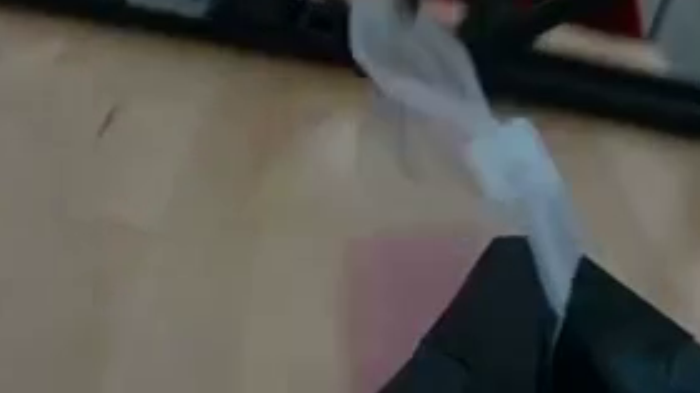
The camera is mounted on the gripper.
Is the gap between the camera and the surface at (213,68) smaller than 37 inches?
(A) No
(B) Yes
B
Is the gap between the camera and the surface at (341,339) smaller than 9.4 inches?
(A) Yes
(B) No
B
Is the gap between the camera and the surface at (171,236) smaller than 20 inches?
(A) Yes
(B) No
A
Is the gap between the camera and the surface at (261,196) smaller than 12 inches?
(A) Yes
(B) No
B
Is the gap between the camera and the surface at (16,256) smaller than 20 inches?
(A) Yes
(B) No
A
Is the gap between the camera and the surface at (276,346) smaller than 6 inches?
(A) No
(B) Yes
A
